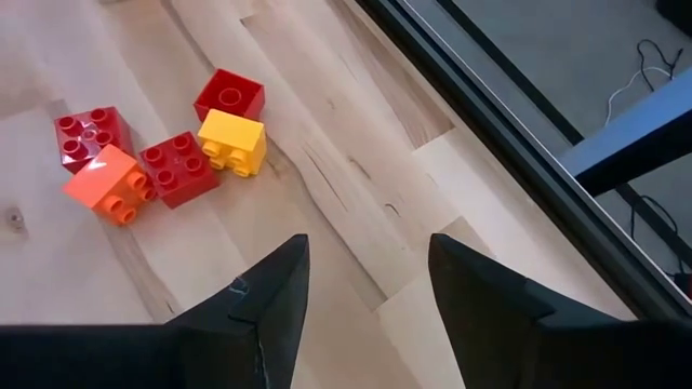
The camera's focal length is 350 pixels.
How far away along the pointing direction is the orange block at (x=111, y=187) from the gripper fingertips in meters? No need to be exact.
0.07
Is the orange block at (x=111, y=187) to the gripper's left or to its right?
left
